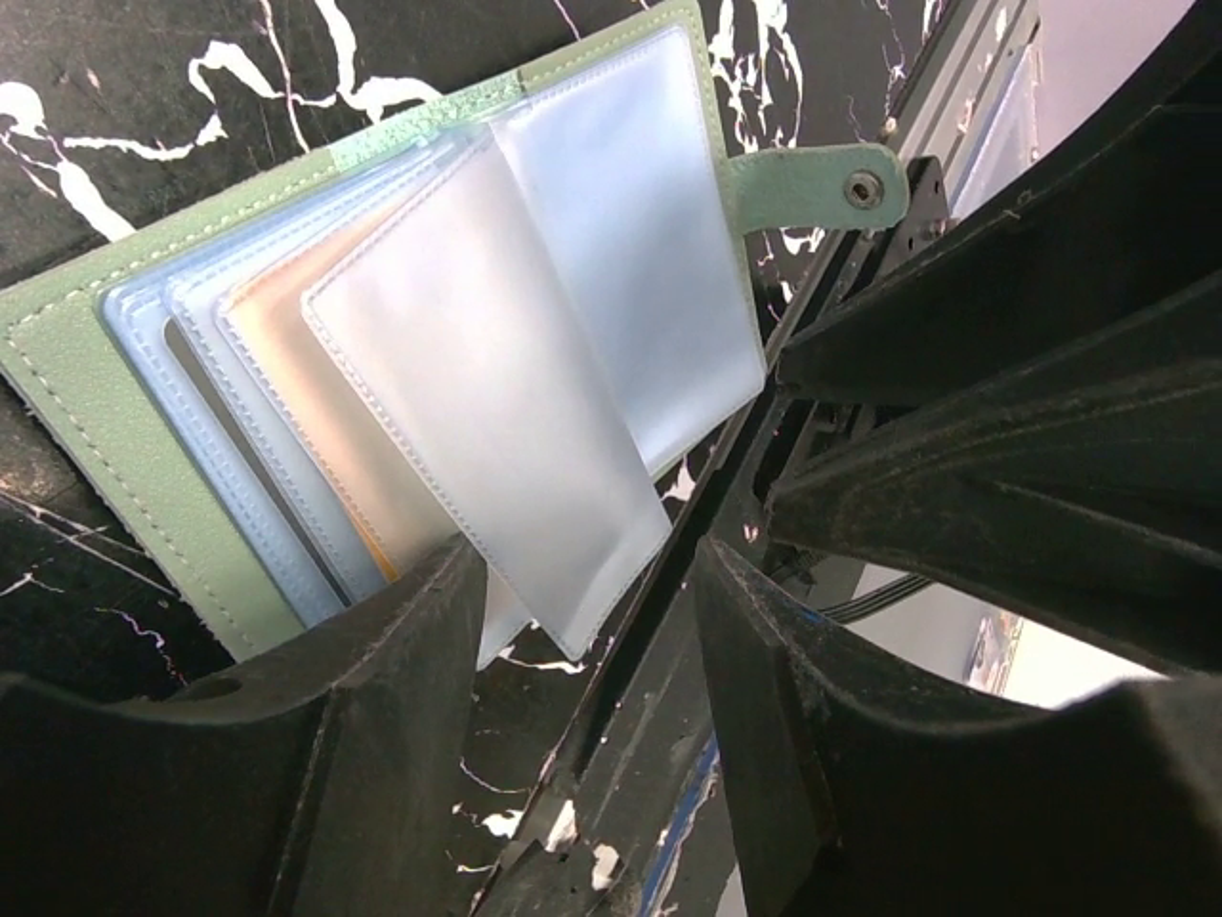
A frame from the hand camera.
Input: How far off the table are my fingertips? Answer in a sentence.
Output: The tips are 0.031 metres up.
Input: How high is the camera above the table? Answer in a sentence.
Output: It's 0.124 metres up.
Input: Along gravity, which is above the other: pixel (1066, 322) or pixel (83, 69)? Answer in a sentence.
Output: Pixel (1066, 322) is higher.
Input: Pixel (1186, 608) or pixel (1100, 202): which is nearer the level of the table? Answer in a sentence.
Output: Pixel (1100, 202) is lower.
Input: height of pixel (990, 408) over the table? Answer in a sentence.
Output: It's 0.098 metres up.
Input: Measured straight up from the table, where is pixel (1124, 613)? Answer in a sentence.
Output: Its height is 0.117 metres.
